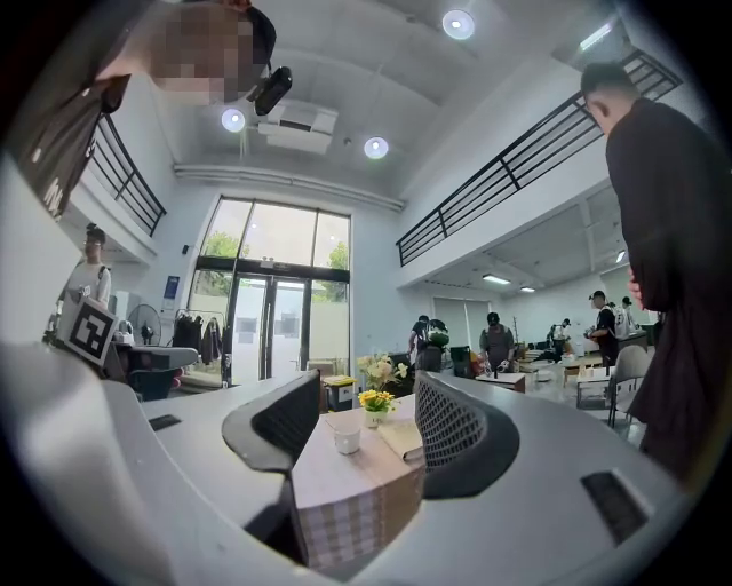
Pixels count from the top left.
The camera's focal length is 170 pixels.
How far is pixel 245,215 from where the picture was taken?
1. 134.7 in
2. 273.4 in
1
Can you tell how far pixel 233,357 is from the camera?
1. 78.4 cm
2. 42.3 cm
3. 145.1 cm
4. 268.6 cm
4
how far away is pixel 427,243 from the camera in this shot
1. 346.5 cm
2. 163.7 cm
1
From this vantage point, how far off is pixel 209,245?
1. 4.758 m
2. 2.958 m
2
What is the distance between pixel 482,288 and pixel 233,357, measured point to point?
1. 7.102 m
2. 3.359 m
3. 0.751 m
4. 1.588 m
1
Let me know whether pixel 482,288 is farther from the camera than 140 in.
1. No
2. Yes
2
